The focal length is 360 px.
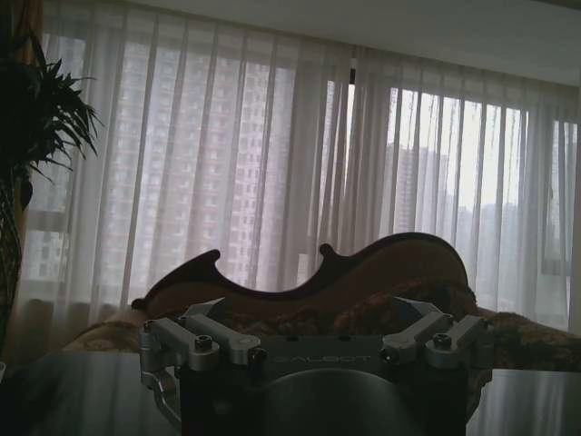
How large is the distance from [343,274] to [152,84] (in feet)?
5.324

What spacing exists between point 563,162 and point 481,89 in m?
0.855

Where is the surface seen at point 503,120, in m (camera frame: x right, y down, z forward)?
(1.569, -0.743, 2.614)

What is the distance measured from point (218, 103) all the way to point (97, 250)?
115.6 centimetres

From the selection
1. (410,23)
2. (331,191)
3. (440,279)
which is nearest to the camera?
(440,279)

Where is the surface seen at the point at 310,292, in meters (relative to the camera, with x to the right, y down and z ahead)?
(0.097, 0.343, 1.729)

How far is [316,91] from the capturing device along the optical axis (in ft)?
7.785

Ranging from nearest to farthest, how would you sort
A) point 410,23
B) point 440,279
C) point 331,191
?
point 440,279, point 410,23, point 331,191

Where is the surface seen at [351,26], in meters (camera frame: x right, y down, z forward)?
(0.349, -1.113, 2.036)

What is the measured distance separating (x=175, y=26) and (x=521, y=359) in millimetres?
2508

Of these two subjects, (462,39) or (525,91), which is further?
(525,91)

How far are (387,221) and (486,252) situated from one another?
78.2cm

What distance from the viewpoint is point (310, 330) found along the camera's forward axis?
1.486 metres

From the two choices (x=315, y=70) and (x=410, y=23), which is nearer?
(x=410, y=23)

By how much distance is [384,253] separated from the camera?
5.843 ft

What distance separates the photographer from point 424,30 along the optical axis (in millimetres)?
1992

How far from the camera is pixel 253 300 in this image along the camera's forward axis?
1638mm

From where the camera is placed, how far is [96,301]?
2.092 m

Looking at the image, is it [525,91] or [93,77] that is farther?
[525,91]

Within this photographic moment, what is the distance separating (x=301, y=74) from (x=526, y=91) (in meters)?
1.727

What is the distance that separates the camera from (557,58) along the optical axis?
2.123 m

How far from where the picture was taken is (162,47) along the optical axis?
220.9 centimetres

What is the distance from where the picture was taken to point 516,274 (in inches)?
101.62
